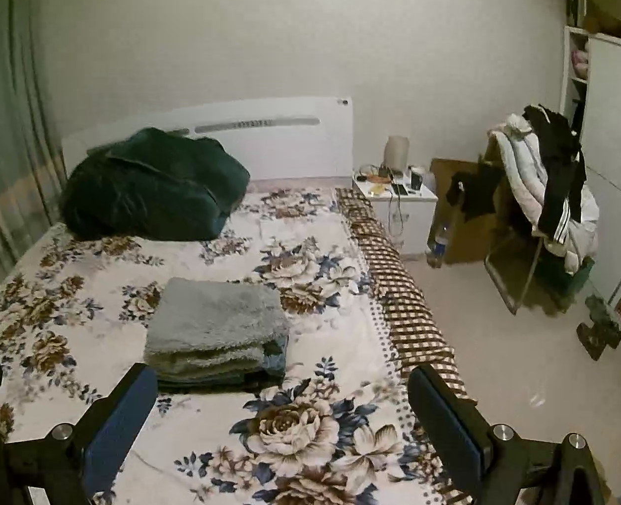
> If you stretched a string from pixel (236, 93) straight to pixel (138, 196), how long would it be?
793mm.
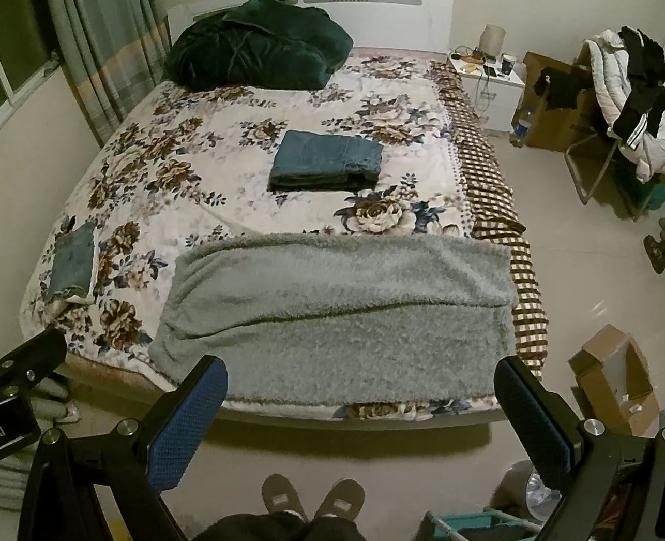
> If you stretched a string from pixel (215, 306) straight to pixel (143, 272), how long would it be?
279mm.
